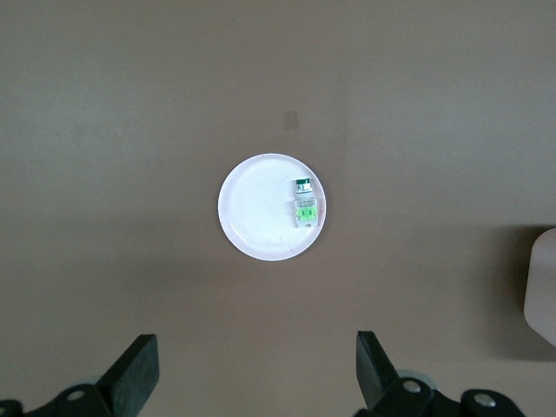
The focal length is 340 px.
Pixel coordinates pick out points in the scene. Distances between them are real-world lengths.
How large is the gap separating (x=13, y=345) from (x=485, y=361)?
2.918 ft

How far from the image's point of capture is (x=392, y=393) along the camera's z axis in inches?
4.02

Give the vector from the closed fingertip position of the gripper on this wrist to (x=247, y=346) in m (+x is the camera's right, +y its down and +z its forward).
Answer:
(-0.052, 0.188, 0.463)

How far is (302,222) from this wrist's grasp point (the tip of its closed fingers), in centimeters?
43.4

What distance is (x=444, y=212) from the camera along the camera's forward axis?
0.59 m

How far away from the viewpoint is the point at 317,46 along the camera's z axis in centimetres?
55.8

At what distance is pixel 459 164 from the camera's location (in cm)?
58.0

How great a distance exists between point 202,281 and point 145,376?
1.600 feet

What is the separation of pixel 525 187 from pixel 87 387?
2.267ft

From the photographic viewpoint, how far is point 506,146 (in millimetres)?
575

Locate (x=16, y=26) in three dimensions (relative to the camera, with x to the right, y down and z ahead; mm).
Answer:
(-441, -310, 560)

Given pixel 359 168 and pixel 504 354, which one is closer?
pixel 359 168

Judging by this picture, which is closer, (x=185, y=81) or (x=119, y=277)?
(x=185, y=81)

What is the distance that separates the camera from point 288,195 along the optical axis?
591 mm

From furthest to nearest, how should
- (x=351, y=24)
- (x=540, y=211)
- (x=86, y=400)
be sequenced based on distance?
(x=540, y=211)
(x=351, y=24)
(x=86, y=400)

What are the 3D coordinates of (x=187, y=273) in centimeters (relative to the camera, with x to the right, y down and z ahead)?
(-17.0, 11.1, 61.1)

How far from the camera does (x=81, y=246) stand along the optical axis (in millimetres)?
606

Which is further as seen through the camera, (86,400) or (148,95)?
(148,95)

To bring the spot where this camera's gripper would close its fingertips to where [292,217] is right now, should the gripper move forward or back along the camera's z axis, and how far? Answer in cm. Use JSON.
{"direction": "forward", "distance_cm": 43.1}

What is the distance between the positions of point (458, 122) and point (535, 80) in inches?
5.60

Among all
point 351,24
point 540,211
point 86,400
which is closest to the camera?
point 86,400

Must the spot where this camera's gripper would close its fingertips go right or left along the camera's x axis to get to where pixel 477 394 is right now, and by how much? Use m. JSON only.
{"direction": "right", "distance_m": 0.068}

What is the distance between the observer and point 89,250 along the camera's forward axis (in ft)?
1.99

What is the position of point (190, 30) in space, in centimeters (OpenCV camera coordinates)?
(-15.0, -30.3, 55.7)

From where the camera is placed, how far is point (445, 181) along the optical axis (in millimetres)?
584

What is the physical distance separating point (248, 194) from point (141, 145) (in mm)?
205

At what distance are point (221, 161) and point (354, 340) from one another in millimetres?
407
